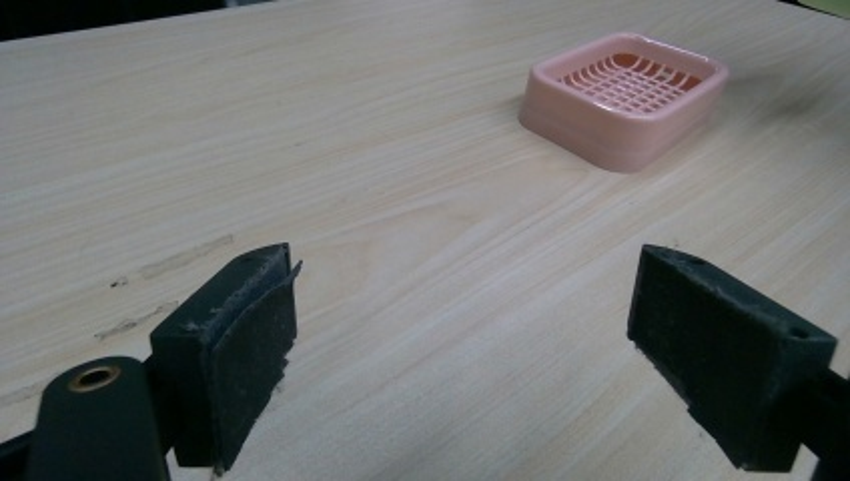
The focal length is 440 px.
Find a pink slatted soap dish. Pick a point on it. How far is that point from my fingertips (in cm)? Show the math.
Where the fingertips would meet: at (462, 269), depth: about 11.4 cm
Pink slatted soap dish: at (624, 93), depth: about 28.7 cm
Ahead = object depth - fingertip depth = 28.7 - 11.4 = 17.3 cm
Right of the fingertips: about 12.2 cm
Down from the fingertips: about -10.5 cm
Total distance = sqrt(ahead^2 + right^2 + down^2) = sqrt(17.3^2 + 12.2^2 + (-10.5)^2) = 23.6 cm
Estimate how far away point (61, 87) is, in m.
0.289
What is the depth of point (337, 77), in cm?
31.6
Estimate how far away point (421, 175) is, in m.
0.241
